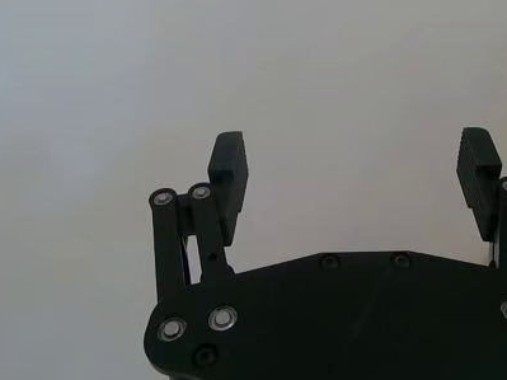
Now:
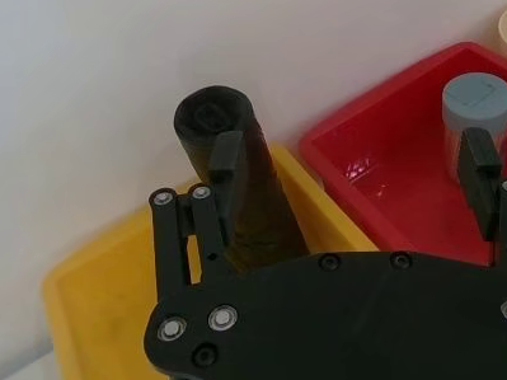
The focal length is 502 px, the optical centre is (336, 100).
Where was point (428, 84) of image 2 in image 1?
hidden
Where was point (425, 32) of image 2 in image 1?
hidden
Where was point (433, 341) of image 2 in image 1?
on the gripper
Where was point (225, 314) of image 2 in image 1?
on the gripper
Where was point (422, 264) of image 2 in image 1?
on the gripper
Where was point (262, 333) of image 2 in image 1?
on the gripper
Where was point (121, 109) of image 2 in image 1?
out of view
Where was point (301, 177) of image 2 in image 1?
out of view
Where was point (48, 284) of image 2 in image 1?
out of view
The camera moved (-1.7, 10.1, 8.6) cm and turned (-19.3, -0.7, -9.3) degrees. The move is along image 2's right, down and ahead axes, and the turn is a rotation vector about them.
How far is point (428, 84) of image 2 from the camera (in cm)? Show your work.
Match in image 1: hidden, so can't triangulate
Estimated depth ≈ 42.0 cm
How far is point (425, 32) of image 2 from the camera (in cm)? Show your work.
Match in image 1: hidden, so can't triangulate
Estimated depth ≈ 41.7 cm
